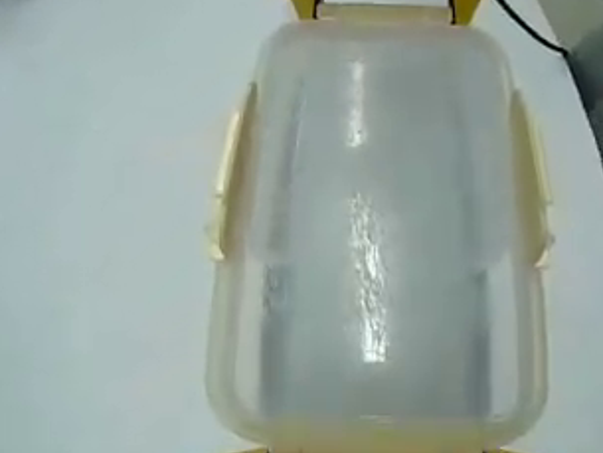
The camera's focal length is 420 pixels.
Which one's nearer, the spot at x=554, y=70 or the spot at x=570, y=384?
the spot at x=570, y=384
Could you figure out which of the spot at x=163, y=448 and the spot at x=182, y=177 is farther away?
the spot at x=182, y=177
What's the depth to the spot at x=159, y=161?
25.9cm
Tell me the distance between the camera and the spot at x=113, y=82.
30.3cm
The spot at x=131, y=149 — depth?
26.7cm
